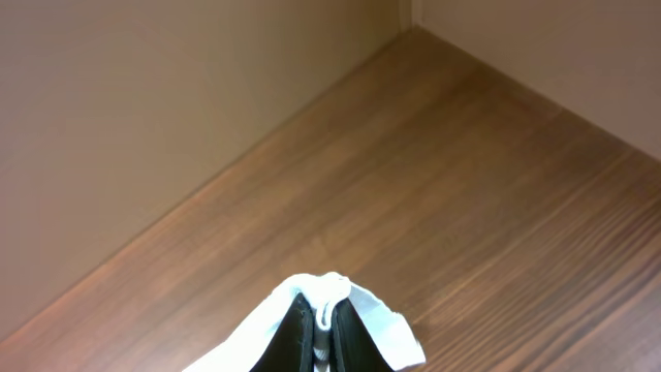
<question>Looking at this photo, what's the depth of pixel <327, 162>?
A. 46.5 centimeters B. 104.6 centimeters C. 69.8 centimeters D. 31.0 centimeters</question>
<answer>C.</answer>
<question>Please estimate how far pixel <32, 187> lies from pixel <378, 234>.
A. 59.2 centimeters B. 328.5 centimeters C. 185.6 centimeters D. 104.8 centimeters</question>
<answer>A.</answer>
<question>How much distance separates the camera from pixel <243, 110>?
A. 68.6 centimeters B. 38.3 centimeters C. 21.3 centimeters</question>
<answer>A.</answer>
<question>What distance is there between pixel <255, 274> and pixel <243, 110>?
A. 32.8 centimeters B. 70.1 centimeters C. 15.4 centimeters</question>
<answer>A.</answer>
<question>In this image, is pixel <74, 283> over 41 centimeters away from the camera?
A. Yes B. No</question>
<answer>A.</answer>
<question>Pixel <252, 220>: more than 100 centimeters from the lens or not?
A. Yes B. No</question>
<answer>B.</answer>
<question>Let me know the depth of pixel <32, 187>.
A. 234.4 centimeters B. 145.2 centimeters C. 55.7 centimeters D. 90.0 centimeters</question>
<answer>C.</answer>
